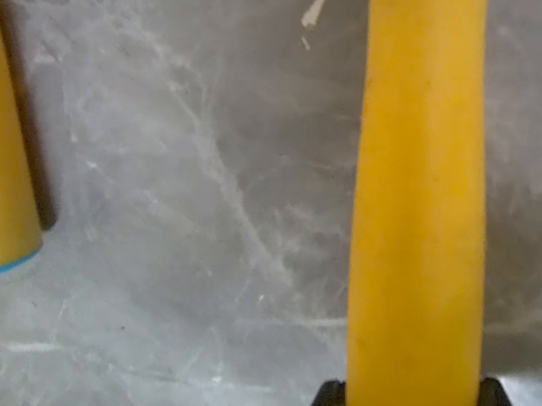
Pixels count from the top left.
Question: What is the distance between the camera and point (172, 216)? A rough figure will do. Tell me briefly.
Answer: The distance from the camera to point (172, 216) is 0.13 m.

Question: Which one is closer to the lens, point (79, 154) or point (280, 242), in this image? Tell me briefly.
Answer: Weighing point (79, 154) against point (280, 242) for camera distance, the nearer is point (280, 242).

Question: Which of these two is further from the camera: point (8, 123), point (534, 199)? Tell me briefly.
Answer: Between point (8, 123) and point (534, 199), the object deeper in the scene is point (8, 123).

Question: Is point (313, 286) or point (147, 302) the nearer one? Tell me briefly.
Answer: Out of point (313, 286) and point (147, 302), closest to the camera is point (313, 286).

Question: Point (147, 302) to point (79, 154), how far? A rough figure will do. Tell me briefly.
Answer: distance from point (147, 302) to point (79, 154) is roughly 0.04 m

